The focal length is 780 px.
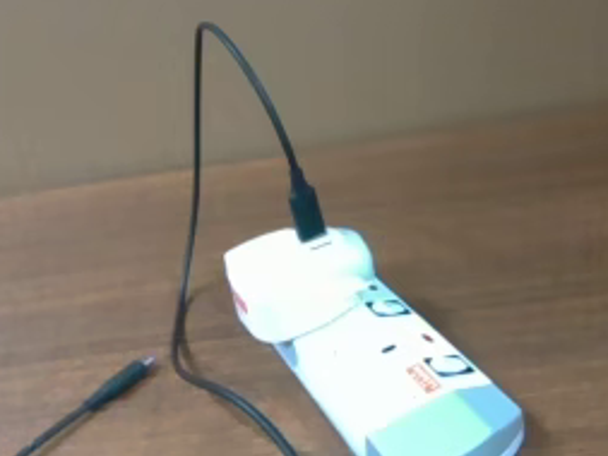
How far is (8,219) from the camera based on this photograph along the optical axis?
0.61 metres

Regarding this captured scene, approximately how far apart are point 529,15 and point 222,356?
1.197 feet

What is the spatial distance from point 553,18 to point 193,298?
0.36m

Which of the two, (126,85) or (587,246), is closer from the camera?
(587,246)

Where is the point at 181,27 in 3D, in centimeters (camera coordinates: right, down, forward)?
(-9.3, -15.4, 58.9)

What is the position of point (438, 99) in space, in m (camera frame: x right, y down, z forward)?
(0.111, -0.106, 0.627)

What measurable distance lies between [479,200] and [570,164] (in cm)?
7.9

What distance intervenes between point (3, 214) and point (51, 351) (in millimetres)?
207

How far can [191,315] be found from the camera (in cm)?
45.8

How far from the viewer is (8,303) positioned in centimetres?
50.2

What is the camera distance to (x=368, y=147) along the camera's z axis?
0.62 metres

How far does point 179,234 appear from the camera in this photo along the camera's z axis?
0.55 meters

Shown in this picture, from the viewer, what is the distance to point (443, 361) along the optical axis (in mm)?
351

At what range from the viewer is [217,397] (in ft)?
1.29

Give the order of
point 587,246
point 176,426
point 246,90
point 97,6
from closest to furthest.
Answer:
point 176,426 → point 587,246 → point 97,6 → point 246,90

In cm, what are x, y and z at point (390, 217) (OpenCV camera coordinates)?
(5.8, -0.8, 51.8)

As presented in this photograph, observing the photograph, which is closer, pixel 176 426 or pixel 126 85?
pixel 176 426

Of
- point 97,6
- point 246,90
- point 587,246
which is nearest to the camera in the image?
point 587,246

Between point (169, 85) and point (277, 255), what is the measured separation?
0.28 m

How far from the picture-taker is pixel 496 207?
50.9cm

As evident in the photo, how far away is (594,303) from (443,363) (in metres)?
0.11

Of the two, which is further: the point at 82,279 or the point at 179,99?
the point at 179,99

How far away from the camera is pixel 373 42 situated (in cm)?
60.0
